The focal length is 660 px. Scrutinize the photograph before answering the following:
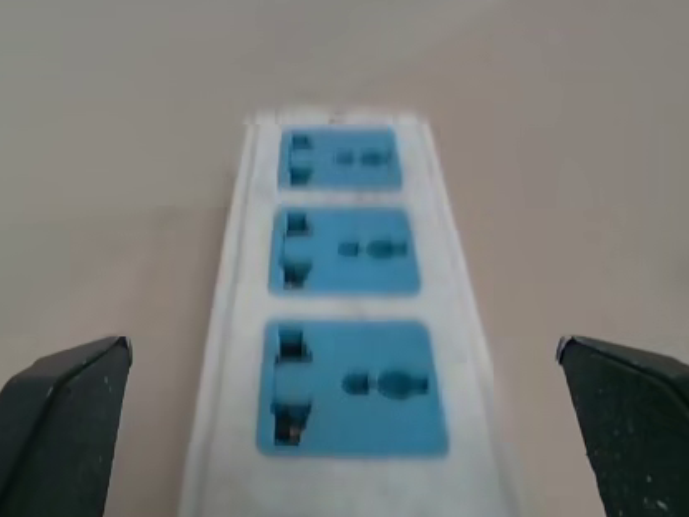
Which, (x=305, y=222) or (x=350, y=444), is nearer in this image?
(x=350, y=444)

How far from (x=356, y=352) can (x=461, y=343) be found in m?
0.021

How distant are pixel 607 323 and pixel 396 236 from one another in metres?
0.077

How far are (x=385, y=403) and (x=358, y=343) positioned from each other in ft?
0.050

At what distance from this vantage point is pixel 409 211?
0.165 meters

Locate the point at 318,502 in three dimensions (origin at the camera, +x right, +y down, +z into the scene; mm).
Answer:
(-4, 39, 101)

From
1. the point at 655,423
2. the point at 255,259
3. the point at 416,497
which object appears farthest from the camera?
the point at 255,259

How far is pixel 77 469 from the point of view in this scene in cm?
7.6

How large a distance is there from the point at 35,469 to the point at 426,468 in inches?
2.55

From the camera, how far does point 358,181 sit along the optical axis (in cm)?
17.5

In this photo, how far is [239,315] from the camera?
0.437 ft

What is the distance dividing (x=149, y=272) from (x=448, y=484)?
13.1 centimetres

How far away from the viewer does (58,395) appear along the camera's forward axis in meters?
0.071

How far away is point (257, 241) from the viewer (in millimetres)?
153

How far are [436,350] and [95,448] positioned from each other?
0.222 ft

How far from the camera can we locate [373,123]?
201 millimetres

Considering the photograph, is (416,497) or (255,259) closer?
(416,497)

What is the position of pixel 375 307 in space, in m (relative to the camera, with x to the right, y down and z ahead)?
(0.006, 0.010, 0.137)

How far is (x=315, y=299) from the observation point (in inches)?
5.43

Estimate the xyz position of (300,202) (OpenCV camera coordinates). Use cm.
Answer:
(-1.1, -1.4, 16.6)

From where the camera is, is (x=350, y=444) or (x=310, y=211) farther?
(x=310, y=211)

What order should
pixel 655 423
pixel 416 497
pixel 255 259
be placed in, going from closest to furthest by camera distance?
pixel 655 423 → pixel 416 497 → pixel 255 259

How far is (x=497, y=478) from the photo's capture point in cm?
10.8
